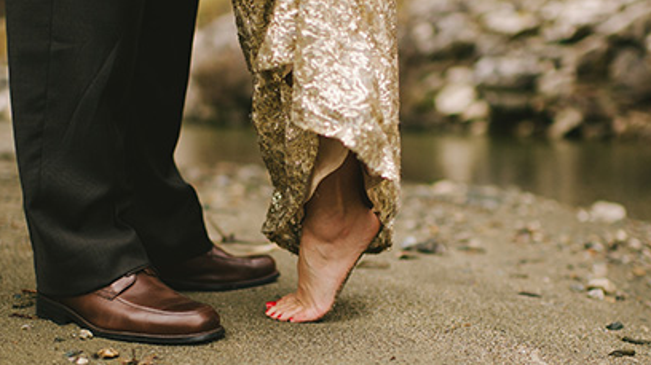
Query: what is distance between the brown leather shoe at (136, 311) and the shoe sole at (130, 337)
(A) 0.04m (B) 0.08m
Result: (A)
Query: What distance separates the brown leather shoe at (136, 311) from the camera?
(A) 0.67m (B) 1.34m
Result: (B)
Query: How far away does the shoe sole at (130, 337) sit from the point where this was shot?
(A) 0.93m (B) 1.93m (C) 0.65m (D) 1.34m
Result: (D)
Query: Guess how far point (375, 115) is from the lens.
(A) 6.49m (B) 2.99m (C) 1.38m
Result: (C)
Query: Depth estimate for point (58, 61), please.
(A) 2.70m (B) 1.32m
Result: (B)
